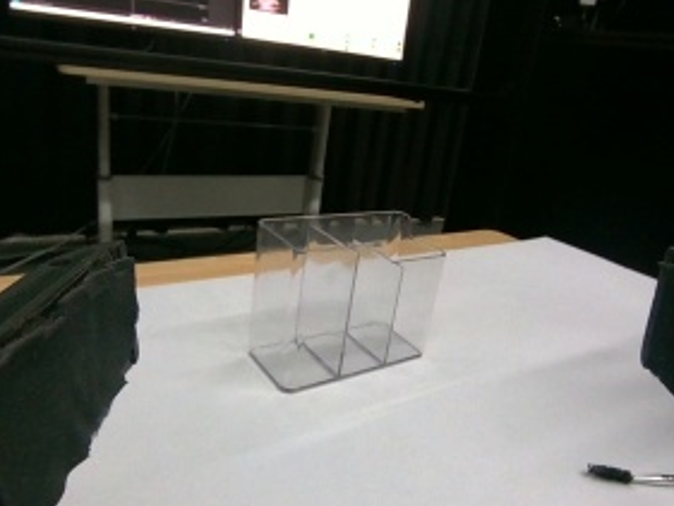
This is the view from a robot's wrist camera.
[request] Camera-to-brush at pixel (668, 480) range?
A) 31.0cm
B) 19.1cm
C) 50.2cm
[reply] A) 31.0cm
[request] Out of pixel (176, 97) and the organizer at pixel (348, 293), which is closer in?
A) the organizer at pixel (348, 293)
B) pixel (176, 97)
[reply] A) the organizer at pixel (348, 293)
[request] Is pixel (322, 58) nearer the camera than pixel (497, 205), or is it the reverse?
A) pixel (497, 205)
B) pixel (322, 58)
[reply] A) pixel (497, 205)
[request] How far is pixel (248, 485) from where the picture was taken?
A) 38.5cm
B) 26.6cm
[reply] B) 26.6cm
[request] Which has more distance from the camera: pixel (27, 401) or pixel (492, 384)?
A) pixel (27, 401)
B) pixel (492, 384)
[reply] B) pixel (492, 384)
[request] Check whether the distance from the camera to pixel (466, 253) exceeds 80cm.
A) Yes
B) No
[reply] B) No
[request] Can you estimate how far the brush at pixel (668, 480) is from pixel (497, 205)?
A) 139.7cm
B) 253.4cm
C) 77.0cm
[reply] A) 139.7cm
